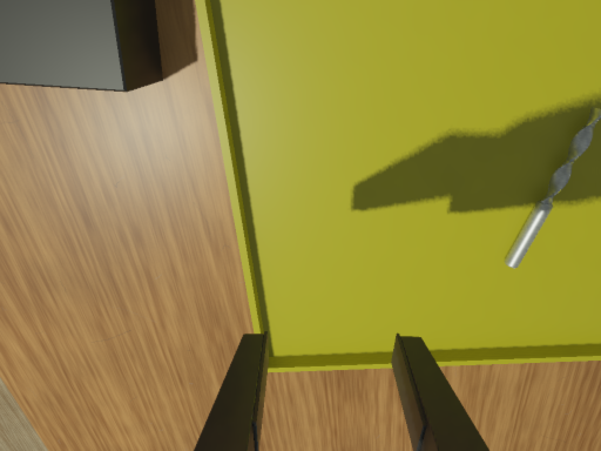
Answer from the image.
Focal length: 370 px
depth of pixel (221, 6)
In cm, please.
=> Around 15.6 cm.
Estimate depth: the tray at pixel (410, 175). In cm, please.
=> About 18.8 cm from the camera.
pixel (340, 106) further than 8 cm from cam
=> yes
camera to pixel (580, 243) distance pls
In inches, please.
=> That's 8.0 in.
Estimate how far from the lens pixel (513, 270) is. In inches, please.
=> It's 8.4 in away.
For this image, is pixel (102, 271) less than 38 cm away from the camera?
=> yes
